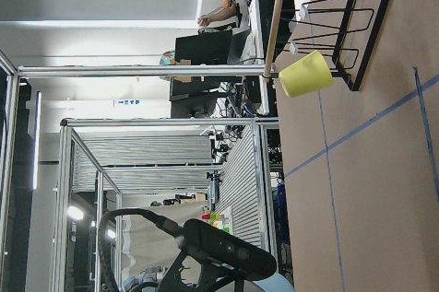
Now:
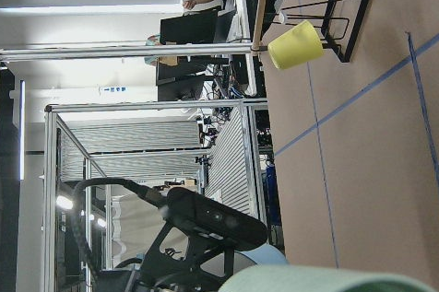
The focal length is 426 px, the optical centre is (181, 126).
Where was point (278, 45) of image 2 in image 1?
[289, 74]
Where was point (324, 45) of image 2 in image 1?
[334, 74]
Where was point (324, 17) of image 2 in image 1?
[334, 46]
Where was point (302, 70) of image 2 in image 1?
[312, 97]
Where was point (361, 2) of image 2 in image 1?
[371, 34]
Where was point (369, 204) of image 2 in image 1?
[376, 232]
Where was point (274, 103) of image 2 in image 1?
[285, 127]
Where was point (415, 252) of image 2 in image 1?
[419, 282]
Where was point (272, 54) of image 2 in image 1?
[283, 82]
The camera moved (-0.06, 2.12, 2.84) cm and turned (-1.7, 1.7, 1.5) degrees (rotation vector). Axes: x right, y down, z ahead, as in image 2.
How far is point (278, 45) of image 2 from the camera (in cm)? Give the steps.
Same point in image 1: (289, 74)
Lens distortion: small
Corrected for the turn = (289, 74) rotated by (1.7, -1.7, -1.5) degrees = (275, 59)
Parallax in y = 59 - 45 = 14 px
Pixels from centre = 59 - 126 = -67 px
Depth = (focal length * move down - pixels from centre * move ahead) / parallax = (426 * 2.12 - (-67) * 2.84) / 14 = (903.12 - (-190.28)) / 14 = 1093.4 / 14 = 78.1 cm
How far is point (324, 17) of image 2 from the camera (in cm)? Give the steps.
Same point in image 1: (334, 46)
Lens distortion: small
Corrected for the turn = (334, 46) rotated by (1.7, -1.7, -1.5) degrees = (318, 30)
Parallax in y = 30 - 17 = 13 px
Pixels from centre = 30 - 126 = -96 px
Depth = (focal length * move down - pixels from centre * move ahead) / parallax = (426 * 2.12 - (-96) * 2.84) / 13 = (903.12 - (-272.64)) / 13 = 1175.76 / 13 = 90.4 cm
